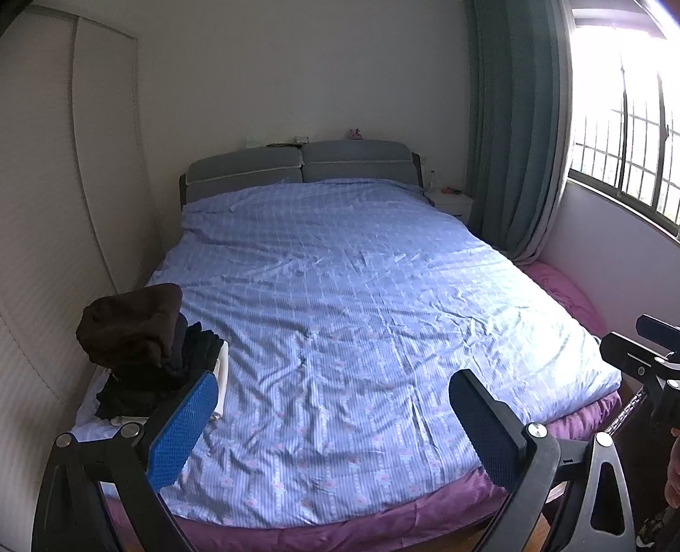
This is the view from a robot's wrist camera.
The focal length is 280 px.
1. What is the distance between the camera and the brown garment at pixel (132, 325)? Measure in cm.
43.3 centimetres, roughly.
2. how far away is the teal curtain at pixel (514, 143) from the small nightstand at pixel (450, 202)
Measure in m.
Just about 0.850 metres.
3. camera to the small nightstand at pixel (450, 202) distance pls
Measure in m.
Approximately 2.330 metres.
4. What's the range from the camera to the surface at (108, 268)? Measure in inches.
54.5 inches from the camera.
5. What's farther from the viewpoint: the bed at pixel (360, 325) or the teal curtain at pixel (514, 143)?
It would be the teal curtain.
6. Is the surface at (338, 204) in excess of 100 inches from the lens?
no
